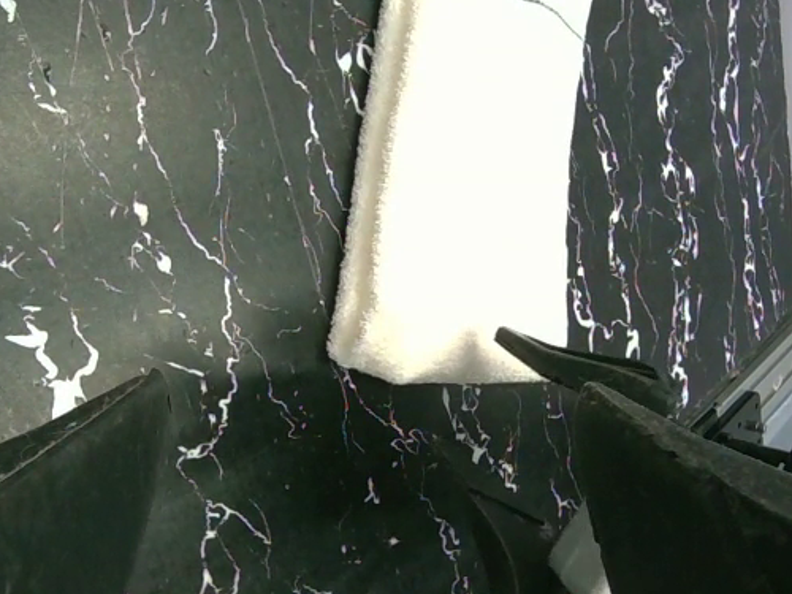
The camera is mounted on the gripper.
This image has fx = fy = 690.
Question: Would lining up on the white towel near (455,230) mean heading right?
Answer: yes

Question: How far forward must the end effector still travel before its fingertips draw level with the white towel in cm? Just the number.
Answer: 18.2

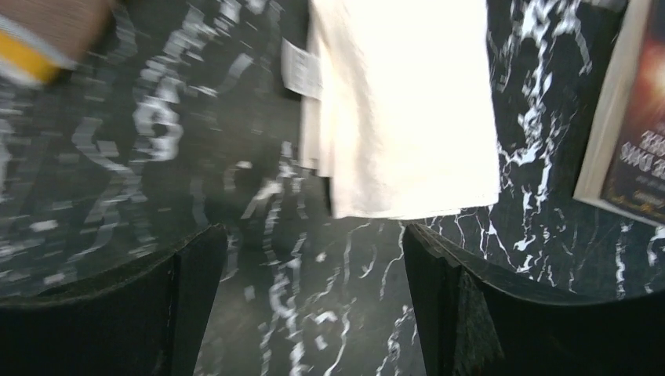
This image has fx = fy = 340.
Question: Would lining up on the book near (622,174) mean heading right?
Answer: yes

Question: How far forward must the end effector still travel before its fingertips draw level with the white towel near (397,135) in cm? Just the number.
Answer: 9.6

